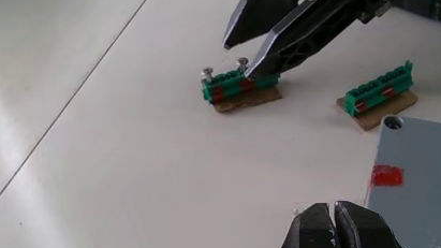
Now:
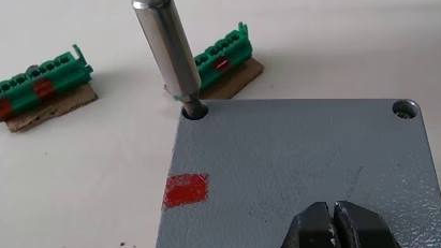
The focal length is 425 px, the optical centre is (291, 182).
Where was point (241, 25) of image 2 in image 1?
[408, 62]
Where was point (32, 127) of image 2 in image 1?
[233, 111]
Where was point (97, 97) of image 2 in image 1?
[281, 97]
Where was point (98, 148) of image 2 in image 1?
[280, 137]
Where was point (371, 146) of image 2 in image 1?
out of view
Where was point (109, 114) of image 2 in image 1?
[290, 113]
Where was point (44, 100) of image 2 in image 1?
[244, 93]
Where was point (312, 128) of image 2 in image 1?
out of view
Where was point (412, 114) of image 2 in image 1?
out of view
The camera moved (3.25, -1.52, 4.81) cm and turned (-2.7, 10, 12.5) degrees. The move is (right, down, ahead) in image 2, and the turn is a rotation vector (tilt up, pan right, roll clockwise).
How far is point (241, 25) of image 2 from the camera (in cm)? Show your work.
Match in image 1: (408, 62)
Lens distortion: small
With the camera's turn undone = (408, 62) rotated by (2.7, -10, -12.5) degrees = (303, 29)
Parallax in x = 303 − 241 = 62 px
Pixels from centre = 303 − 291 = 12 px
Depth = (focal length × move right − pixels from centre × move ahead) / parallax = (425 × 3.25 − 12 × 4.81) / 62 = (1381.25 − 57.72) / 62 = 1323.53 / 62 = 21.3 cm
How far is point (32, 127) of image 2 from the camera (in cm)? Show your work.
Match in image 1: (233, 111)
Lens distortion: small
With the camera's turn undone = (233, 111) rotated by (2.7, -10, -12.5) degrees = (137, 110)
Parallax in x = 137 − 32 = 105 px
Pixels from centre = 137 − 291 = -154 px
Depth = (focal length × move right − pixels from centre × move ahead) / parallax = (425 × 3.25 − (-154) × 4.81) / 105 = (1381.25 − (-740.74)) / 105 = 2121.99 / 105 = 20.2 cm
